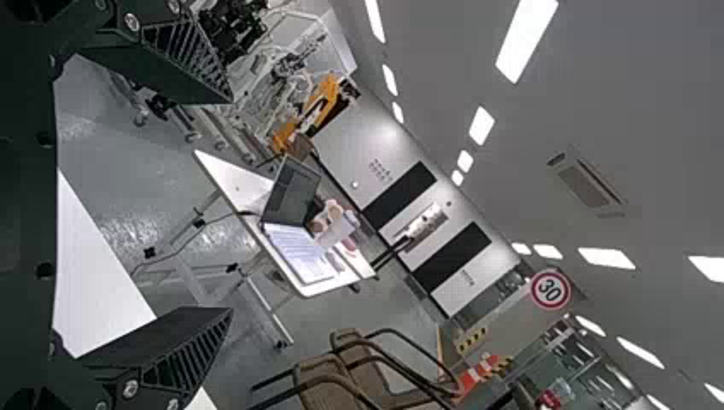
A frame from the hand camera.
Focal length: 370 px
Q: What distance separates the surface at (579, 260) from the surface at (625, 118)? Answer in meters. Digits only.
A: 3.891
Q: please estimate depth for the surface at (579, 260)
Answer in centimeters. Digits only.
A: 594.6
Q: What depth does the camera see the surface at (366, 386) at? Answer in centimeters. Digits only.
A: 168.9
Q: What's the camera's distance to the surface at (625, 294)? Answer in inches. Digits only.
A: 208.3
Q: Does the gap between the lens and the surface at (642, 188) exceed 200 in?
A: no
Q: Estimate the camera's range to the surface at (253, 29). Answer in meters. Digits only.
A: 3.125
